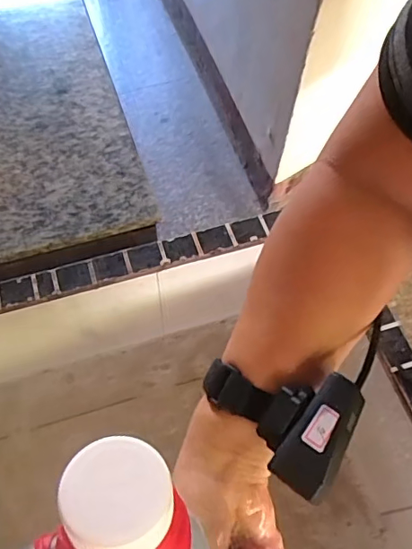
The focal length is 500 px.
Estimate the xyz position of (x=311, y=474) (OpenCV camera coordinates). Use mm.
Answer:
(57, 112, 282)

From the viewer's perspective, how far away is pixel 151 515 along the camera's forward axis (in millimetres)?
132

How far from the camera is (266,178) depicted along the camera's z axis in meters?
1.542

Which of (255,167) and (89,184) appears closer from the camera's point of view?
(89,184)

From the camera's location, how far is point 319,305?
1.027 feet

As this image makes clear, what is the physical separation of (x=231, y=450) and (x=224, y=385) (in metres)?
0.041

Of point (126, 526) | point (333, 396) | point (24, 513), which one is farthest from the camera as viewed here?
point (24, 513)

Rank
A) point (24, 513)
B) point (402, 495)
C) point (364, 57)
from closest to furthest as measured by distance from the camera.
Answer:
point (402, 495)
point (24, 513)
point (364, 57)

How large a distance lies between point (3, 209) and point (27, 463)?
1.056 ft

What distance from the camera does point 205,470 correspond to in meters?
0.317

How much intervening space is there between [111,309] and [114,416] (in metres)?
0.160

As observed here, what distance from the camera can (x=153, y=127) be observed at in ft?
5.842

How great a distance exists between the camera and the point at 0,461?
62.2cm

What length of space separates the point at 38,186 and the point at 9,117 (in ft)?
0.444

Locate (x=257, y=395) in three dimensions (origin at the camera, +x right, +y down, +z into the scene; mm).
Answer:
(31, 76, 316)

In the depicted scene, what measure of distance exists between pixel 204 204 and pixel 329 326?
4.258ft

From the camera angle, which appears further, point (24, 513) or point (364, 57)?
point (364, 57)

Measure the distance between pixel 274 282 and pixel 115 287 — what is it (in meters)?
0.273

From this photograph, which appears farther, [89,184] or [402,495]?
[89,184]

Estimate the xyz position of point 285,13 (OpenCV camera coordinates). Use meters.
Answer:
(0.176, -0.590, 1.137)

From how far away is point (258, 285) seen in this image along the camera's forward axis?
33.0 centimetres

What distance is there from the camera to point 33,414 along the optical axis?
65.3cm

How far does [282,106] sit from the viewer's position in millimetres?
1264
